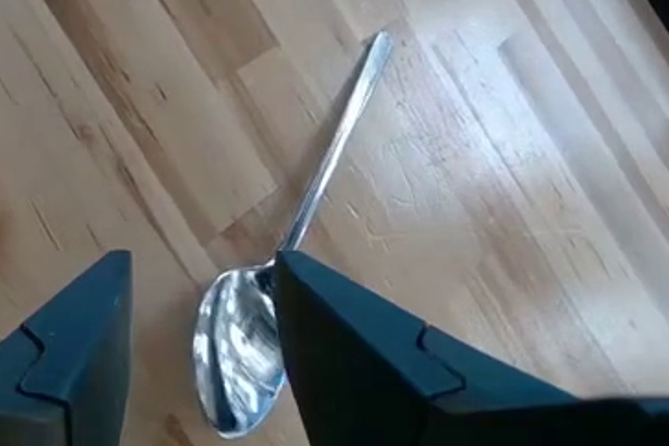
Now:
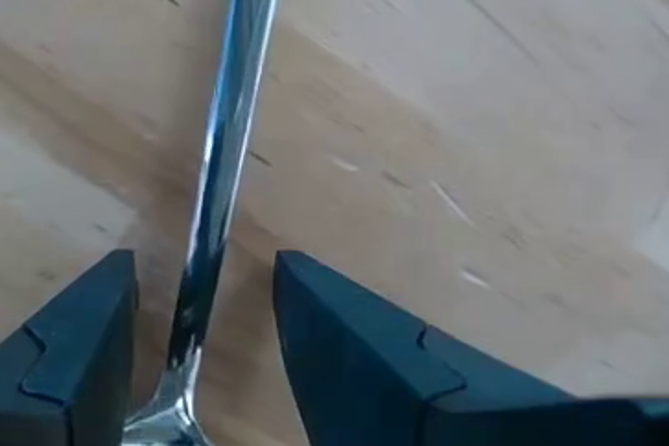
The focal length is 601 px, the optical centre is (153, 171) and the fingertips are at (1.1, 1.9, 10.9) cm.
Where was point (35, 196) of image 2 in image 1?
[244, 159]
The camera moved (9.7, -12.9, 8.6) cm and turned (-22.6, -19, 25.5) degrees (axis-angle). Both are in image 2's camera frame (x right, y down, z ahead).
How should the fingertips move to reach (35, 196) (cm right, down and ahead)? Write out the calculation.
Same point in image 1: (244, 159)
Lens distortion: small
Without the rotation = (244, 159) rotated by (22.6, 19, -25.5) degrees = (407, -205)
Parallax in y = -205 - 196 = -401 px
Pixels from centre = -205 - 171 = -376 px
Depth = (focal length * move down - pixels from centre * move ahead) / parallax = (601 * (-12.9) - (-376) * 8.6) / (-401) = (-7752.9 - (-3233.6)) / (-401) = -4519.3 / (-401) = 11.3 cm
Right of the camera = (x - centre x) * depth / focal length = (35 - 153) * 11.3 / 601 = -2.2 cm
Down from the camera = (y - centre y) * depth / focal length = (196 - 171) * 11.3 / 601 = 0.5 cm
Offset = (right, down, depth) - fingertips = (-2.2, 0.5, 11.3) - (1.1, 1.9, 10.9) = (-3.3, -1.4, 0.4) cm
Would closing now pinch that exact spot? maybe
